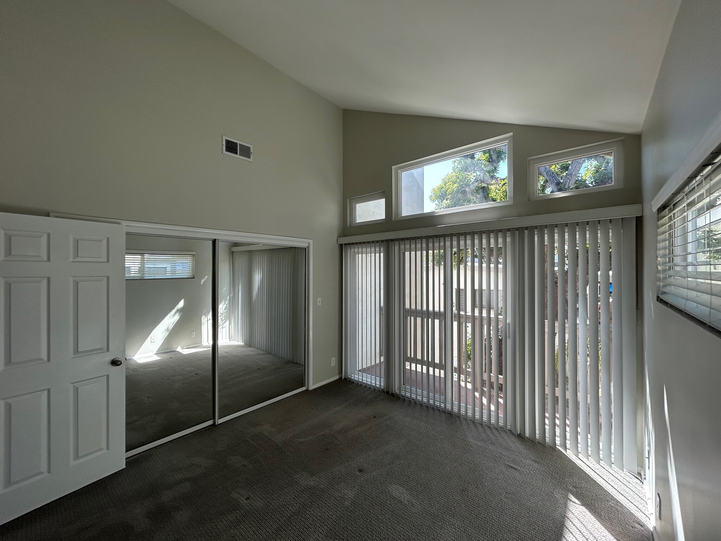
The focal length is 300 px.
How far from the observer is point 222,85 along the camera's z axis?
3.29 metres

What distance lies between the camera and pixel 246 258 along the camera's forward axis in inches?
138

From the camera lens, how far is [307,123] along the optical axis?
4.21 m

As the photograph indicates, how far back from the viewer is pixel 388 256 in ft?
13.1

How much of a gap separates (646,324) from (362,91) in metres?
3.56

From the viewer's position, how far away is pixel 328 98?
14.5 ft

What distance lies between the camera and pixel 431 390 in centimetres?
365

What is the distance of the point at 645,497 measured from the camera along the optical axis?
2172 mm

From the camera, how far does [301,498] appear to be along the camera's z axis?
2188mm

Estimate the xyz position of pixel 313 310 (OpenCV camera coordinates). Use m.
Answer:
(-0.65, 0.56, 4.23)

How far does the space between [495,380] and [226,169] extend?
3578 mm

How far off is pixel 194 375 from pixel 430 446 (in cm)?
242

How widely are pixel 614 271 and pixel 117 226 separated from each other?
403 cm

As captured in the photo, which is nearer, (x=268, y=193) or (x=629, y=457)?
(x=629, y=457)

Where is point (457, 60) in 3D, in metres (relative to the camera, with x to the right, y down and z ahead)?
(0.71, -1.54, 2.24)

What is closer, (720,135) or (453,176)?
(720,135)

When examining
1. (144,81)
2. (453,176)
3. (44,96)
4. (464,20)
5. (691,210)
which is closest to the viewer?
(691,210)

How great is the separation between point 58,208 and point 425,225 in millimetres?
3417

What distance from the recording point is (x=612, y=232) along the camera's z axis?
2.47 meters

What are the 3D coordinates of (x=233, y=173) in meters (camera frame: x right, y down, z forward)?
(-1.40, -1.08, 3.38)

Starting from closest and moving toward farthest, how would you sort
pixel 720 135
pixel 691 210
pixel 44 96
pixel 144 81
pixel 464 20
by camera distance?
pixel 720 135 < pixel 691 210 < pixel 464 20 < pixel 44 96 < pixel 144 81

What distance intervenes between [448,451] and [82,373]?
304cm

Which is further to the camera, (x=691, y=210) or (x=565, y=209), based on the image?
(x=565, y=209)
